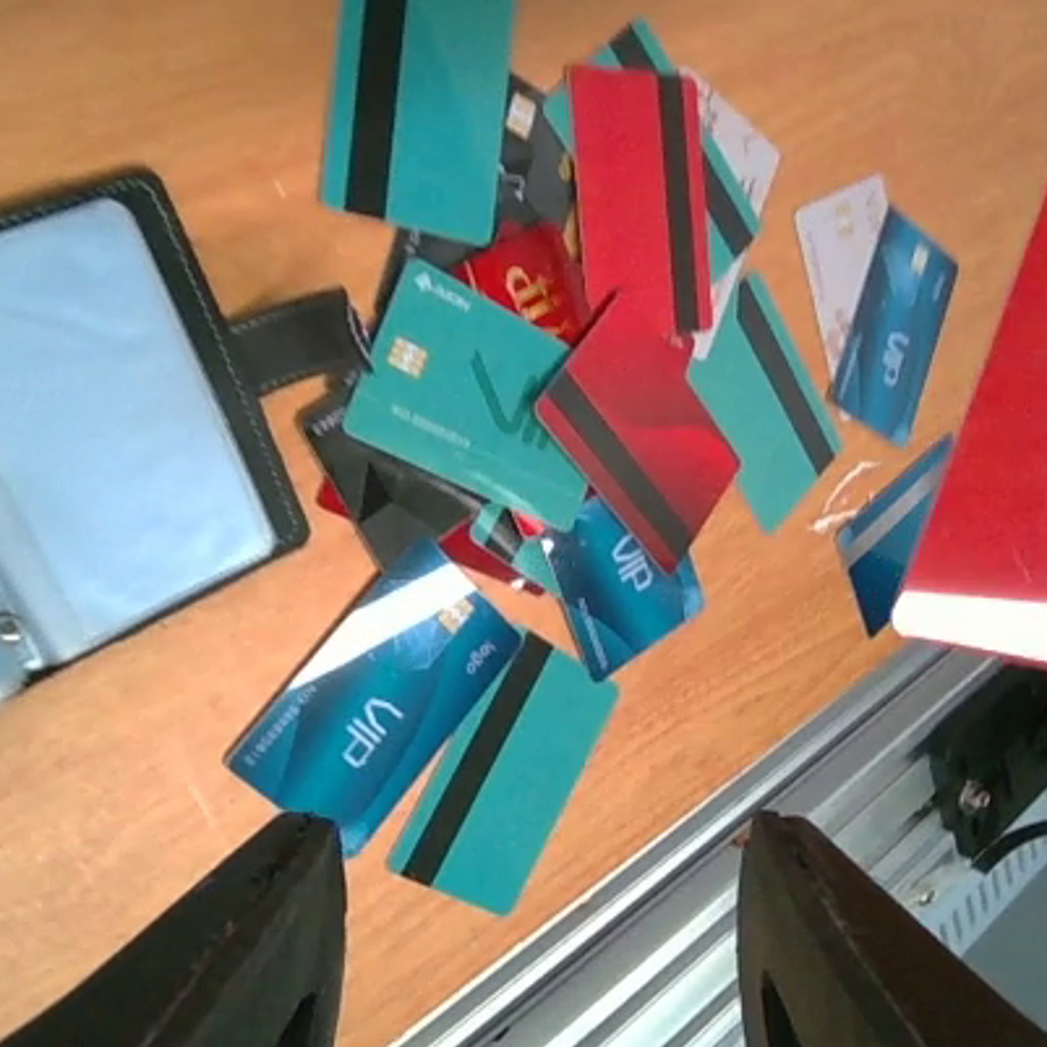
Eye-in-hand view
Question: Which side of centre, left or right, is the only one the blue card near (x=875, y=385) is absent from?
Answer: left

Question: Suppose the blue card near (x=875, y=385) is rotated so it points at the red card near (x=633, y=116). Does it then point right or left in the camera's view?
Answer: left

